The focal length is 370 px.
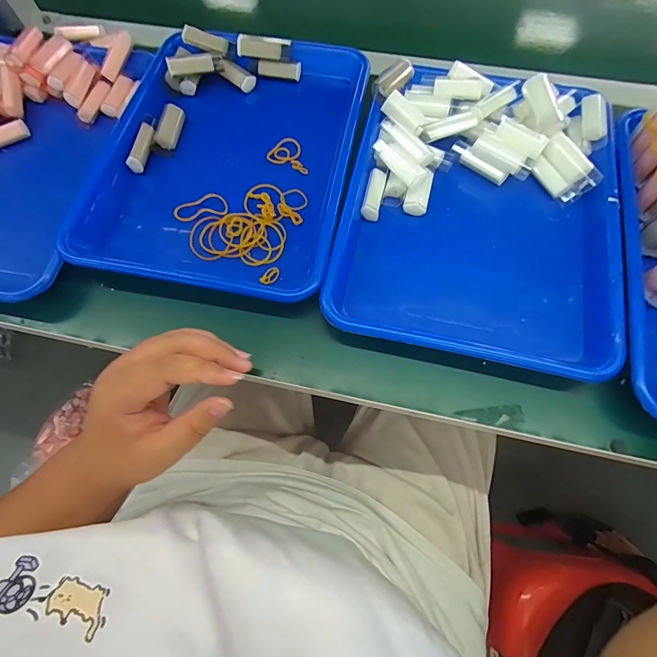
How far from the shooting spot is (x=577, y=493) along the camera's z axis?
991 mm

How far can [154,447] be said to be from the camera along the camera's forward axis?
0.822 ft

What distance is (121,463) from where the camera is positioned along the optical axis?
9.91 inches

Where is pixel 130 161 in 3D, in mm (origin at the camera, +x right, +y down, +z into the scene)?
(-205, -172, 380)

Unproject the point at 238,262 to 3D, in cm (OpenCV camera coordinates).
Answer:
(-8.7, -6.4, 35.3)

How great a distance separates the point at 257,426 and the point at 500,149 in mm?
453

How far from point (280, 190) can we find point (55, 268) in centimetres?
22.3

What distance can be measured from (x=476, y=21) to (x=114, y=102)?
238.8 centimetres

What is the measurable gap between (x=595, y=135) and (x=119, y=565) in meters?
0.540

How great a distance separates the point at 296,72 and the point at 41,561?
1.659ft

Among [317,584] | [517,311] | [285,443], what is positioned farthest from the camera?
[285,443]

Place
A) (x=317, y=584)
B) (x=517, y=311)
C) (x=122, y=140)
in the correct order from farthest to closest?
1. (x=122, y=140)
2. (x=517, y=311)
3. (x=317, y=584)

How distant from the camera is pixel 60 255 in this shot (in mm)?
337

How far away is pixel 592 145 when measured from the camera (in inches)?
14.75

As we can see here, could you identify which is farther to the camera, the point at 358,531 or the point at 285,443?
the point at 285,443

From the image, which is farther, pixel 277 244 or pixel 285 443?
pixel 285 443

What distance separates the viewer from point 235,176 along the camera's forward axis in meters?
0.399

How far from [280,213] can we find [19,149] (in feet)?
1.053

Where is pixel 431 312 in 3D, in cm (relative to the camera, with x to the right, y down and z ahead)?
(9.5, -1.5, 33.9)

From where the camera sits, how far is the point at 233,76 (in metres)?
0.428

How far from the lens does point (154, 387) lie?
23.4cm

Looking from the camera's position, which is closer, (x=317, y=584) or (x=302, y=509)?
(x=317, y=584)

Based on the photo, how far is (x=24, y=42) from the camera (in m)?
0.407
